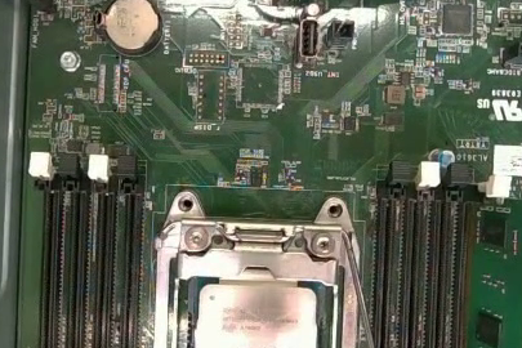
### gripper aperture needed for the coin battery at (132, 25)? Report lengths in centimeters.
approximately 2.2 centimeters

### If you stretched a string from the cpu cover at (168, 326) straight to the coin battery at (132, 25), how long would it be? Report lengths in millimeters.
approximately 112 millimeters

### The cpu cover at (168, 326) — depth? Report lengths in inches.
approximately 7.5 inches

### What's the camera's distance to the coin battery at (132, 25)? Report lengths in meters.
approximately 0.187 meters

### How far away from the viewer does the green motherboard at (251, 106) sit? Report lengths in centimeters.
approximately 19.3 centimeters

